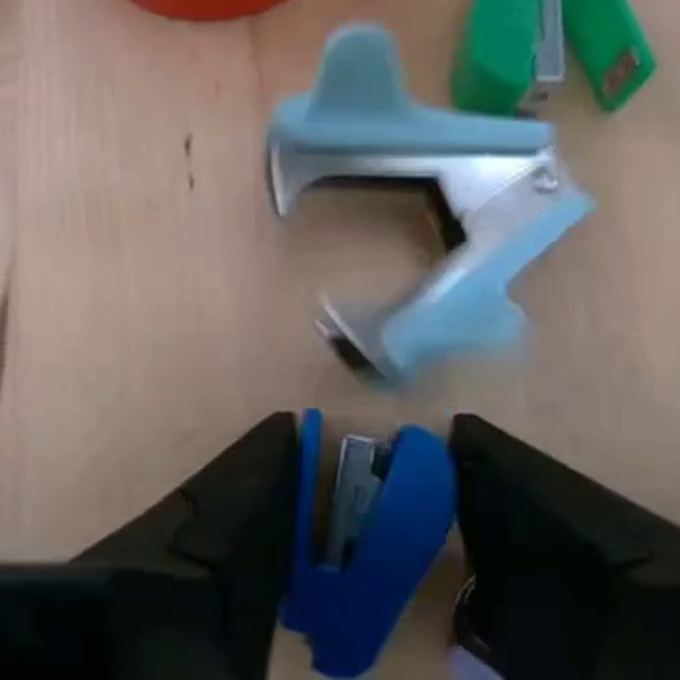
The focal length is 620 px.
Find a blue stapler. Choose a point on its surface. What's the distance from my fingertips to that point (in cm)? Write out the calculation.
Where the fingertips would meet: pixel (382, 444), depth ≈ 10.9 cm
Blue stapler: pixel (356, 573), depth ≈ 9.0 cm
Ahead = object depth - fingertip depth = 9.0 - 10.9 = -1.9 cm
Right of the fingertips ≈ -0.6 cm
Down from the fingertips ≈ 1.6 cm
Total distance = √(ahead² + right² + down²) = √((-1.9)² + (-0.6)² + 1.6²) = 2.6 cm
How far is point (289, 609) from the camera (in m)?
0.090
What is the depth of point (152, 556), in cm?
6.0
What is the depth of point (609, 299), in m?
0.110
